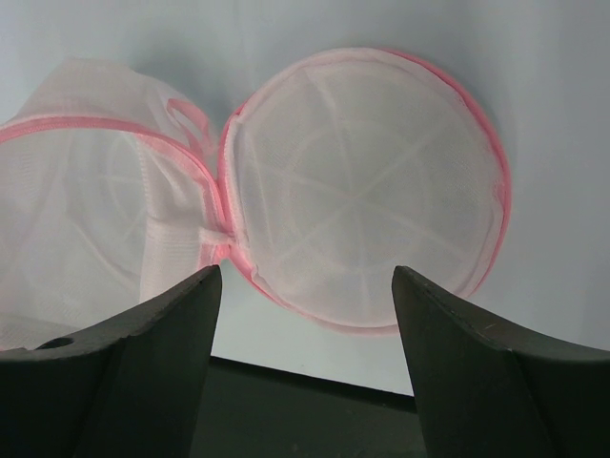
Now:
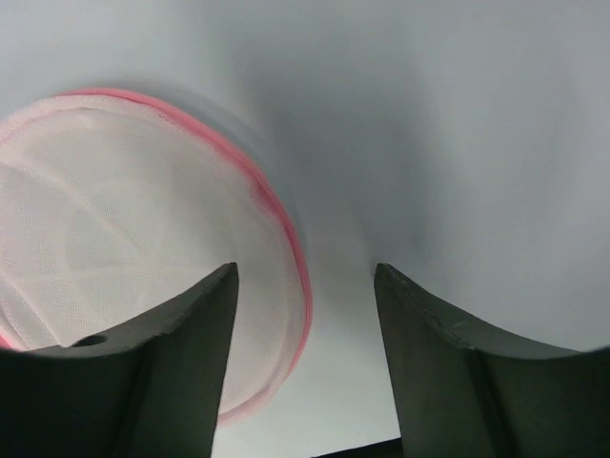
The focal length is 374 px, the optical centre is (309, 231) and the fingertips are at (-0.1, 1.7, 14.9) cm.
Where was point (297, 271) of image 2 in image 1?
[493, 250]
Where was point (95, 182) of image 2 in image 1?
[358, 119]
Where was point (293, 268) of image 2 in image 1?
[490, 247]
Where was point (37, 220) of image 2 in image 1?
[296, 127]
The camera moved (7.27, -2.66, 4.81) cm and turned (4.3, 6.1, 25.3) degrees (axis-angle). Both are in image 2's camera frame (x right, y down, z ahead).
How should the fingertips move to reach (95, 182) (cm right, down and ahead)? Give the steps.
Match in image 1: (358, 119)
Lens distortion: small
Corrected for the turn = (358, 119) rotated by (-4.3, -6.1, -25.3) degrees = (273, 147)
Disparity in x = 273 − 95 = 178 px
Pixels from centre = 273 − 309 = -36 px
Depth = (focal length × move right − pixels from centre × move ahead) / disparity = (374 × 7.27 − (-36) × 4.81) / 178 = (2718.98 − (-173.16)) / 178 = 2892.14 / 178 = 16.2 cm
Right of the camera = (x − centre x) × depth / focal length = (95 − 309) × 16.2 / 374 = -9.3 cm
Down from the camera = (y − centre y) × depth / focal length = (182 − 231) × 16.2 / 374 = -2.1 cm
Offset = (right, down, depth) − fingertips = (-9.3, -2.1, 16.2) − (-0.1, 1.7, 14.9) = (-9.2, -3.8, 1.3) cm
Between the fingers? no
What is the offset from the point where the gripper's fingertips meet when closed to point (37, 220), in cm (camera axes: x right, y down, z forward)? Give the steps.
Match in image 1: (296, 127)
Lens distortion: small
Corrected for the turn = (296, 127) rotated by (-4.3, -6.1, -25.3) degrees = (220, 179)
Disparity in x = 220 − 37 = 183 px
Pixels from centre = 220 − 309 = -89 px
Depth = (focal length × move right − pixels from centre × move ahead) / disparity = (374 × 7.27 − (-89) × 4.81) / 183 = (2718.98 − (-428.09)) / 183 = 3147.07 / 183 = 17.2 cm
Right of the camera ≈ -12.7 cm
Down from the camera ≈ -0.5 cm
Offset = (right, down, depth) − fingertips = (-12.7, -0.5, 17.2) − (-0.1, 1.7, 14.9) = (-12.6, -2.2, 2.3) cm
Between the fingers? no
